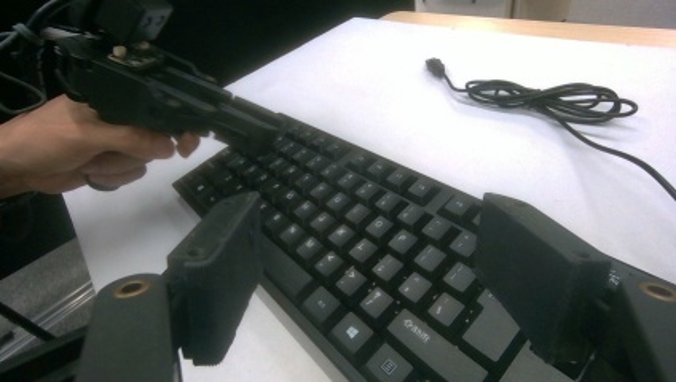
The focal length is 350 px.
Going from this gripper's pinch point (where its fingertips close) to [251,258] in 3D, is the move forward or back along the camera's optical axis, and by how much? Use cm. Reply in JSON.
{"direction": "back", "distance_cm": 2.3}

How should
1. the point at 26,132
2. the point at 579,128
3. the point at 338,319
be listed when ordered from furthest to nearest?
1. the point at 579,128
2. the point at 26,132
3. the point at 338,319

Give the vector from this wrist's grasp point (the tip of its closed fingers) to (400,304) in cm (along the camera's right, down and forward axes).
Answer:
(2.4, 5.3, 6.7)

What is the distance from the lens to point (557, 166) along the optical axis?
0.245 metres

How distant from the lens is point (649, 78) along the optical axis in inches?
11.59

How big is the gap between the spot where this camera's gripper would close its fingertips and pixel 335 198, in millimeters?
127

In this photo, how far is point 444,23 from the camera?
52.7 centimetres

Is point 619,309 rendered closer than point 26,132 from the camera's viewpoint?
Yes

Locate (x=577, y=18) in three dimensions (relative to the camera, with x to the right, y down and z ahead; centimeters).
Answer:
(128.8, -92.8, 184.1)

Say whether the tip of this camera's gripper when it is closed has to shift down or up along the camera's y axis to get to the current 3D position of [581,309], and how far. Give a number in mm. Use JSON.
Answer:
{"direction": "down", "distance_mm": 17}

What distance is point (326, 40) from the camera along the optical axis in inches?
21.27

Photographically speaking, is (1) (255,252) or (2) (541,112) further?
(2) (541,112)

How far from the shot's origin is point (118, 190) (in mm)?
352

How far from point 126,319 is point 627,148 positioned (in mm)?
308

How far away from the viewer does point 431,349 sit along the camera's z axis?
15.5 centimetres

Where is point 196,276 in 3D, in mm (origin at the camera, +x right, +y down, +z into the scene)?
(-27, 16, 66)

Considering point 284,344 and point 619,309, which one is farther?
point 284,344

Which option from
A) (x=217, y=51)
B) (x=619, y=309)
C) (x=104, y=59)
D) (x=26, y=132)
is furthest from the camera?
(x=217, y=51)

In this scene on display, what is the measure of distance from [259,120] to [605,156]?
24.8 cm

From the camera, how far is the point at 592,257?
6.7 cm

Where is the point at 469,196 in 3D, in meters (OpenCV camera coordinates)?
(0.082, 0.003, 0.214)

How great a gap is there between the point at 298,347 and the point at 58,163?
210 millimetres

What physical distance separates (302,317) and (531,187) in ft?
0.576

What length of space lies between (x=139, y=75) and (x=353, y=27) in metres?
0.422

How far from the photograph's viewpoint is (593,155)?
245 mm

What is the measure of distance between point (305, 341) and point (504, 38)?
1.341 feet

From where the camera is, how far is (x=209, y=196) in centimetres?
28.0
